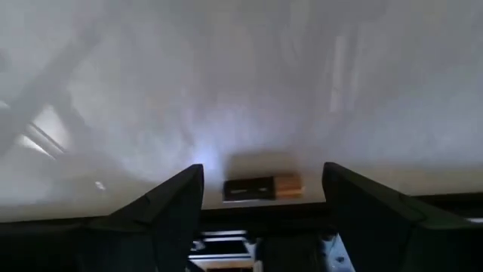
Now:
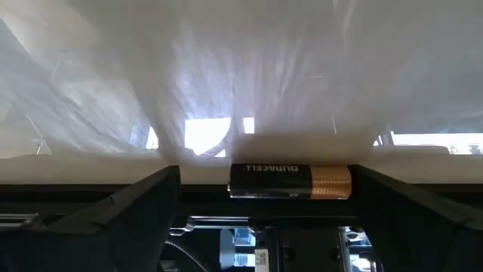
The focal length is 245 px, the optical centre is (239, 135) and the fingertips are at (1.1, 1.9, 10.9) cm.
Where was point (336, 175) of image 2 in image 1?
[291, 181]
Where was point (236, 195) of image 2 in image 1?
[228, 200]
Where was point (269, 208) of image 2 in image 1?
[256, 220]
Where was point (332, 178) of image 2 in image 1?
[289, 183]
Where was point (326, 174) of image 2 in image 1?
[284, 181]
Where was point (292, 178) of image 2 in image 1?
[263, 186]
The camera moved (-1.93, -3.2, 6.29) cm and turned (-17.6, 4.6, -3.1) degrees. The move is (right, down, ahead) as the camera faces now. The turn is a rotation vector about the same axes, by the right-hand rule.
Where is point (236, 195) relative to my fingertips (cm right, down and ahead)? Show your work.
Same point in image 1: (228, 200)
Lens distortion: small
With the camera's turn undone = (228, 200) rotated by (17.6, -4.6, 3.1) degrees = (207, 122)
Parallax in y = 122 - 195 = -73 px
Pixels from centre = 122 - 135 = -13 px
Depth = (focal length * move down - pixels from centre * move ahead) / parallax = (245 * (-3.2) - (-13) * 6.29) / (-73) = (-784 - (-81.77)) / (-73) = -702.23 / (-73) = 9.6 cm
Right of the camera = (x - centre x) * depth / focal length = (236 - 239) * 9.6 / 245 = -0.1 cm
Down from the camera = (y - centre y) * depth / focal length = (195 - 135) * 9.6 / 245 = 2.4 cm
From the fingertips = (right, down, depth) - fingertips = (-0.1, 2.4, 9.6) - (1.1, 1.9, 10.9) = (-1.2, 0.5, -1.3) cm
Between the fingers? yes
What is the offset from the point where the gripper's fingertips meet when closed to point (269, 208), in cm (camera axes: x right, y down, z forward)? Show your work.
Same point in image 1: (256, 220)
Lens distortion: small
With the camera's turn undone = (256, 220) rotated by (17.6, -4.6, 3.1) degrees = (233, 142)
Parallax in y = 142 - 208 = -66 px
Pixels from centre = 142 - 135 = 7 px
Depth = (focal length * move down - pixels from centre * move ahead) / parallax = (245 * (-3.2) - 7 * 6.29) / (-66) = (-784 - 44.03) / (-66) = -828.03 / (-66) = 12.5 cm
Right of the camera = (x - centre x) * depth / focal length = (269 - 239) * 12.5 / 245 = 1.5 cm
Down from the camera = (y - centre y) * depth / focal length = (208 - 135) * 12.5 / 245 = 3.7 cm
From the fingertips = (right, down, depth) - fingertips = (1.5, 3.7, 12.5) - (1.1, 1.9, 10.9) = (0.4, 1.8, 1.6) cm
Between the fingers? no
